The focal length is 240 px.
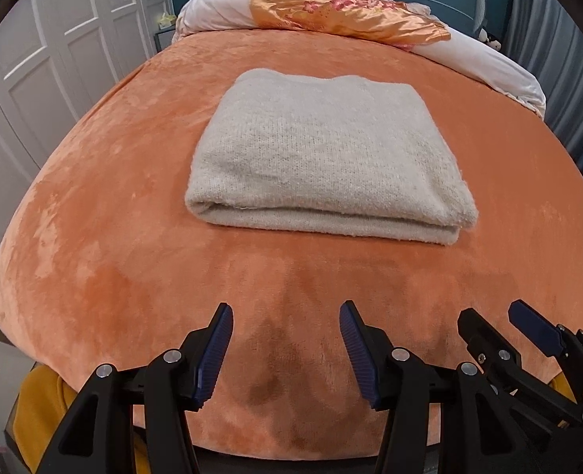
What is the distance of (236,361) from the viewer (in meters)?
0.147

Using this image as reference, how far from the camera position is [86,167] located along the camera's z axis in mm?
251

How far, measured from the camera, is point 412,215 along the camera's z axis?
0.170 meters

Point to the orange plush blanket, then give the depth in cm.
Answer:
(88, 218), 20.4 cm

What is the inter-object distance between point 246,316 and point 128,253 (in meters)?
0.126

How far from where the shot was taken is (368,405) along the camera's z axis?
0.435 feet

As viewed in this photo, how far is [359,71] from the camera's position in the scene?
1.352ft

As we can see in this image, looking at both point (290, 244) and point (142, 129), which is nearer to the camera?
point (290, 244)

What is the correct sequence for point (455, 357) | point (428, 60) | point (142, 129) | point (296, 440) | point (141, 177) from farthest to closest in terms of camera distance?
point (428, 60) → point (142, 129) → point (141, 177) → point (455, 357) → point (296, 440)

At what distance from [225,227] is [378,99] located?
0.671ft

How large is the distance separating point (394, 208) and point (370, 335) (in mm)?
108

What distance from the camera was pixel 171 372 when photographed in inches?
2.52

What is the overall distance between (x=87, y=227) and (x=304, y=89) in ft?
0.912

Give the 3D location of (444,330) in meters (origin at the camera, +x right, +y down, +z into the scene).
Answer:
(0.125, 0.075, 0.158)

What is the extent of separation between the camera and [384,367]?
0.072 m

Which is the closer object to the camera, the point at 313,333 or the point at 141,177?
the point at 313,333

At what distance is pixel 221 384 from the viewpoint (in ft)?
0.457

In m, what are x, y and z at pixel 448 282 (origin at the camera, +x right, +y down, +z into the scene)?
(0.139, 0.038, 0.179)

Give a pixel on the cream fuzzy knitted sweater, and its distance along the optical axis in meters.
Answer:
(325, 155), 0.168 meters
